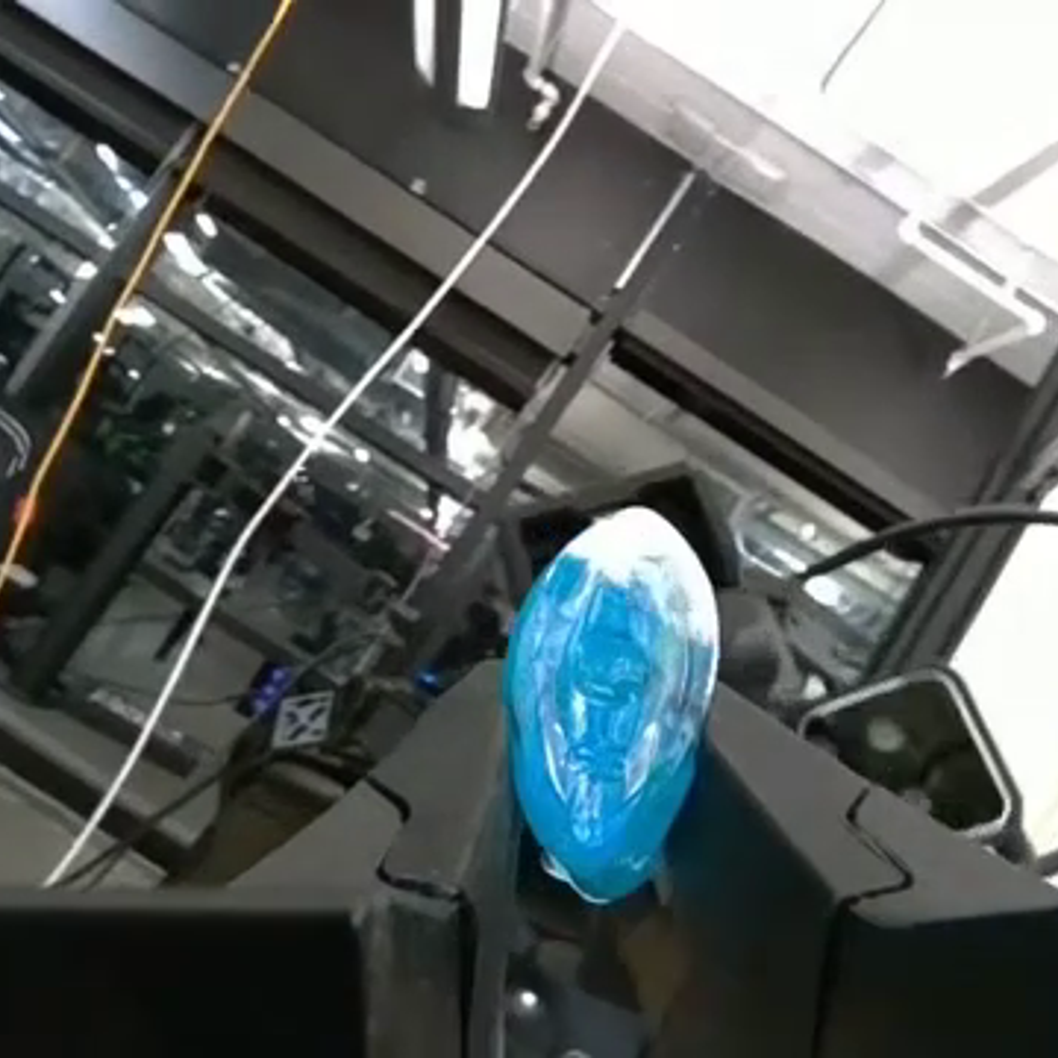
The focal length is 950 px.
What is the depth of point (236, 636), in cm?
349.5
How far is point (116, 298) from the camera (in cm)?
345.7
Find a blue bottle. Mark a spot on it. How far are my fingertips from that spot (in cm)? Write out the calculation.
Where the fingertips would meet: pixel (582, 704), depth ≈ 11.0 cm
Blue bottle: pixel (612, 659), depth ≈ 8.1 cm
Forward = object depth − fingertip depth = 8.1 − 11.0 = -2.9 cm
Right of the fingertips ≈ 0.0 cm
Down from the fingertips ≈ -0.9 cm
Distance = √(forward² + right² + down²) = √((-2.9)² + 0.0² + (-0.9)²) = 3.0 cm
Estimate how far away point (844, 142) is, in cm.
305.9
